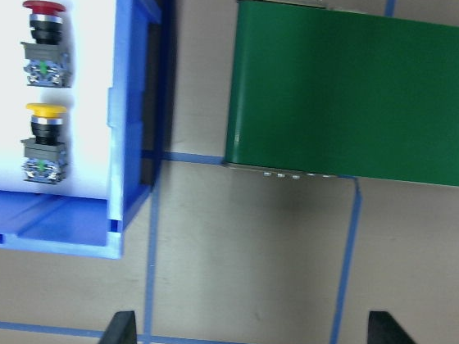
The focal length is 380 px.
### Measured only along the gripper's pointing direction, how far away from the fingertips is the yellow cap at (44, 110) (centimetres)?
22.3 cm

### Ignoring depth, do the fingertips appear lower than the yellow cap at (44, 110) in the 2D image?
yes

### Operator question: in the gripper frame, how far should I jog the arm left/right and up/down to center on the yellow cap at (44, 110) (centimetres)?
left 19.2 cm and up 10.3 cm

